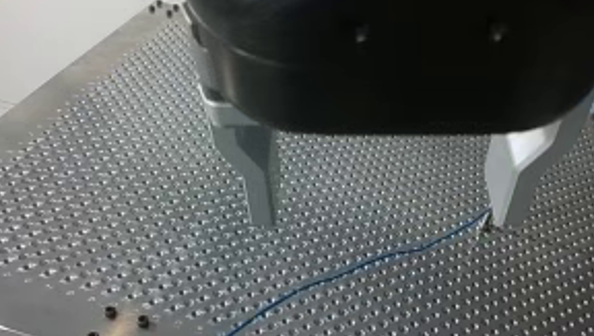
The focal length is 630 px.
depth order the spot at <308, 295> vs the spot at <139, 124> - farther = the spot at <139, 124>
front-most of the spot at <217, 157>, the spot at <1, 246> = the spot at <1, 246>
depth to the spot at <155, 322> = 21.9 inches
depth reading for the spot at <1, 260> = 23.2 inches
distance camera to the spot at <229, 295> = 23.4 inches
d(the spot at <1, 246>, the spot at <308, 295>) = 11.5 inches
